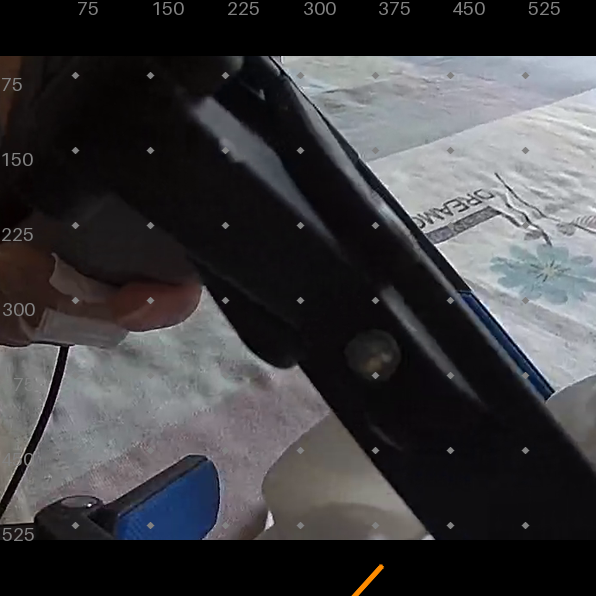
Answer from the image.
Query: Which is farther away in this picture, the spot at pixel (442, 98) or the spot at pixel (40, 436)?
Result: My answer is the spot at pixel (442, 98).
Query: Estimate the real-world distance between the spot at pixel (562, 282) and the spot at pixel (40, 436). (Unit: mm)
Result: About 304 mm.
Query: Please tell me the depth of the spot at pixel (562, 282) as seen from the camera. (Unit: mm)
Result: 353 mm from the camera.
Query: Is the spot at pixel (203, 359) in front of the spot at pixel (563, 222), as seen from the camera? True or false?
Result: true
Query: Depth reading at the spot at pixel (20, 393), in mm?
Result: About 348 mm.
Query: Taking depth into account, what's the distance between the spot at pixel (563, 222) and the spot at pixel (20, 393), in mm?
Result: Straight line: 368 mm.
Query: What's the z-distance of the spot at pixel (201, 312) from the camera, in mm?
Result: I'd estimate 381 mm.
